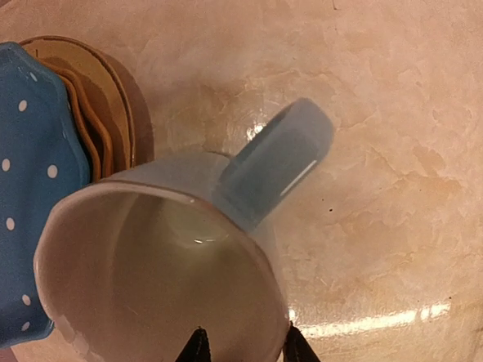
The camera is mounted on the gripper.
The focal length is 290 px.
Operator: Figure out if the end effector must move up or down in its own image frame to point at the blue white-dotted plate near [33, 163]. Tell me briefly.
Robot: Up, as the camera sees it.
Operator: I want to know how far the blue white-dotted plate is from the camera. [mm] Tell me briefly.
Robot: Estimated at 133 mm.
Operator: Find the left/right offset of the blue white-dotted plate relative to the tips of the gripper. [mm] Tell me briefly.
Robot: From here, 119 mm to the left.
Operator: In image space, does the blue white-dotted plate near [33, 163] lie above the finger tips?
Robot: Yes.
